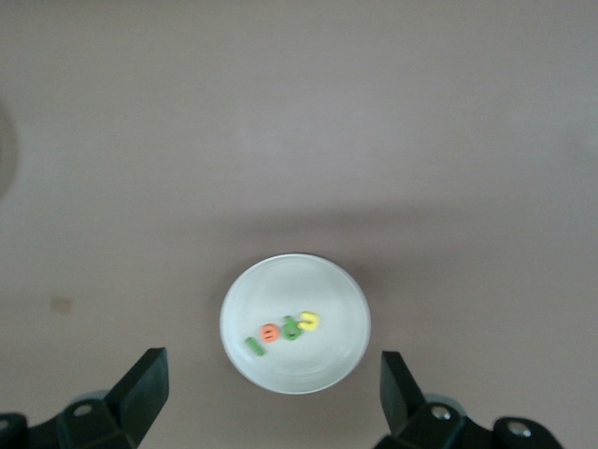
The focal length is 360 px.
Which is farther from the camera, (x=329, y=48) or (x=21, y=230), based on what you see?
(x=21, y=230)

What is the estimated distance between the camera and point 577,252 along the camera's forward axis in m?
0.481

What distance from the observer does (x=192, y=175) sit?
1.592 feet

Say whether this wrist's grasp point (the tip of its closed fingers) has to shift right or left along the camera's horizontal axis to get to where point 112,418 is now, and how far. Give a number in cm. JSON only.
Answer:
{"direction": "left", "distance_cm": 4.6}

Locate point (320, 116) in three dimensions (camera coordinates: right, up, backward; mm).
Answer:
(25, 142, -469)

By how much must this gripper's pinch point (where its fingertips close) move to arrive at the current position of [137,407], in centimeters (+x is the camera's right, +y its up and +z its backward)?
(-4.4, -0.1, 4.3)

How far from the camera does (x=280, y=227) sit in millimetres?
491

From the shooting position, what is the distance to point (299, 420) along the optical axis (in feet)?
1.737

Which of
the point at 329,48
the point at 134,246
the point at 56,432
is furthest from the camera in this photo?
the point at 134,246

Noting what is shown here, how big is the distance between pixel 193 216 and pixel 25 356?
33.6 centimetres

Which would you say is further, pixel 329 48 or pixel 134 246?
pixel 134 246

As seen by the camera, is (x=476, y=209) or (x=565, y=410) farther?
(x=565, y=410)

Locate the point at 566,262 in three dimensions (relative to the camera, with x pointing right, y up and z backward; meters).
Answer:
(0.358, -0.049, -0.483)

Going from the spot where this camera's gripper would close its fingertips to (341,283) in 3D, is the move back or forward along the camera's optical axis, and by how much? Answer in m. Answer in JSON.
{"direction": "forward", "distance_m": 0.325}

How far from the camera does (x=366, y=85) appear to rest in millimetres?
461

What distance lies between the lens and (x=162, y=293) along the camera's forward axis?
0.510 meters

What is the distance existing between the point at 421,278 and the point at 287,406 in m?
0.270

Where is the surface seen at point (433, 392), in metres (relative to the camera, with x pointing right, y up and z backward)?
(0.188, -0.238, -0.513)

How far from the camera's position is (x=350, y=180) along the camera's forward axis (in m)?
0.479

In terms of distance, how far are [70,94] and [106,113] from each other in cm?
5.3

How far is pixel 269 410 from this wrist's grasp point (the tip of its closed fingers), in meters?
0.424

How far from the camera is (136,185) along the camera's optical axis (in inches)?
19.28

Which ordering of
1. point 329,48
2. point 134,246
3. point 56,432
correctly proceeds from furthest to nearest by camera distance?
1. point 134,246
2. point 329,48
3. point 56,432

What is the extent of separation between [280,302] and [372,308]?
0.127 m

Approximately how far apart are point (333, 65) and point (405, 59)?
0.092 metres

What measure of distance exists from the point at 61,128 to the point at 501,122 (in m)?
0.581

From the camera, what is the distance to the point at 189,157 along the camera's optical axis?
1.581 ft
